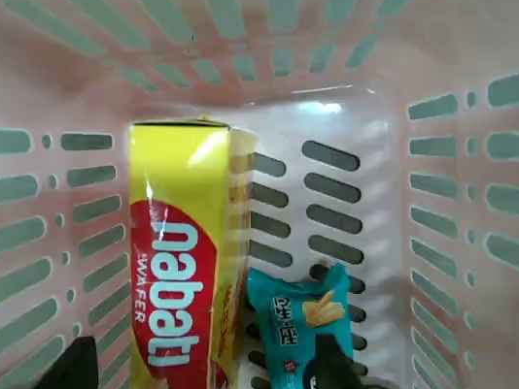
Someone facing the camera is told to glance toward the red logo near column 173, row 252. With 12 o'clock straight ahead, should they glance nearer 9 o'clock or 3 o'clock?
3 o'clock

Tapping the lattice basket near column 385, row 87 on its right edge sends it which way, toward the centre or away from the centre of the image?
toward the centre

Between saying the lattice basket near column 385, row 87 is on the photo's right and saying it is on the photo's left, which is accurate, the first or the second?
the first

